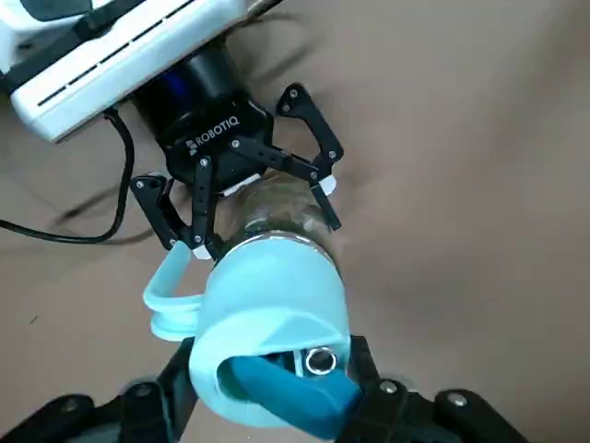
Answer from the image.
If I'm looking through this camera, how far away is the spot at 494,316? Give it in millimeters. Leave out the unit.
356
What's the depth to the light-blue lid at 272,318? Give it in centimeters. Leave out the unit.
11.6
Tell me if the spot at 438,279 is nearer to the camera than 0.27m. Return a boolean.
false
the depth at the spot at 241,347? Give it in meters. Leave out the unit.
0.117
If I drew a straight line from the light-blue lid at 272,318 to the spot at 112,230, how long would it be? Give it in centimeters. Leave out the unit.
23.7
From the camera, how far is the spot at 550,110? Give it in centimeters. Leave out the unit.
31.8
